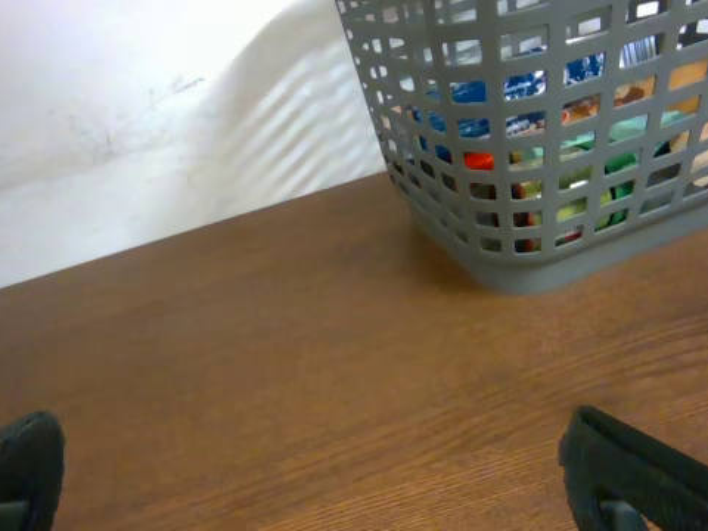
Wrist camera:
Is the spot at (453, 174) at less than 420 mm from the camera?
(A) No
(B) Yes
B
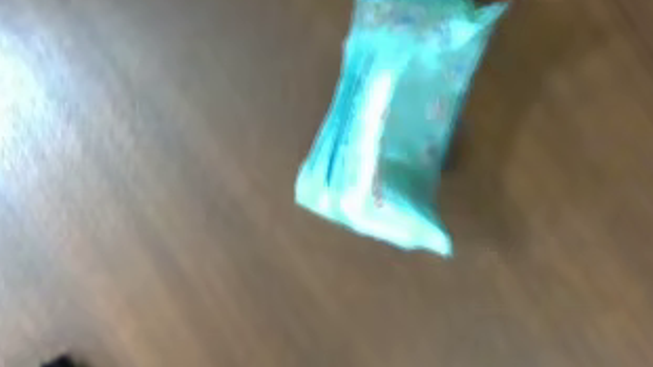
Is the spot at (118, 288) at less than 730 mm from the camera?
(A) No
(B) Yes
B
